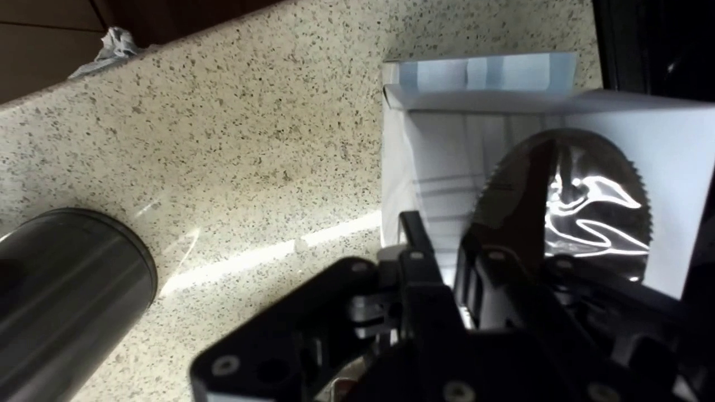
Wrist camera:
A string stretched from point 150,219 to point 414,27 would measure 33.5 centimetres.
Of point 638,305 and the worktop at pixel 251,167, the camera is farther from the worktop at pixel 251,167.
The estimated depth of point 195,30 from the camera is 115.3 centimetres.
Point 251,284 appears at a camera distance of 47.0 centimetres.
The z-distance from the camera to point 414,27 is 38.3 centimetres.
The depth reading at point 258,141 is 41.4 centimetres.
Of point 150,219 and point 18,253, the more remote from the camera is point 150,219.
